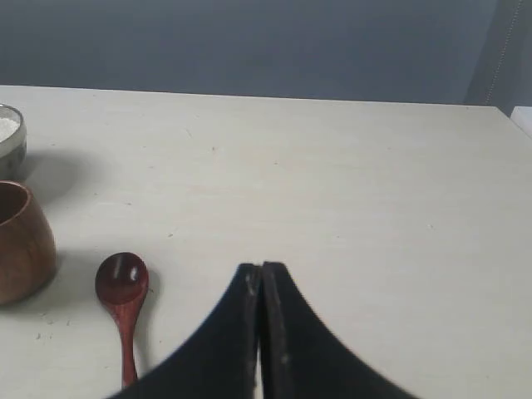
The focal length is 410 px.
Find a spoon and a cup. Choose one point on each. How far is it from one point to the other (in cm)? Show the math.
Spoon: pixel (122, 278), depth: about 32.9 cm
Cup: pixel (27, 238), depth: about 30.2 cm
Difference in the image plane: about 7.0 cm
Depth difference = 32.9 - 30.2 = 2.7 cm
Total distance = sqrt(difference in the image plane^2 + depth difference^2) = sqrt(7.0^2 + 2.7^2) = 7.5 cm
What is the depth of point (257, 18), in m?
0.836
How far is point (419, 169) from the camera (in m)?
0.509
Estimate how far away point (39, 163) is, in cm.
49.4
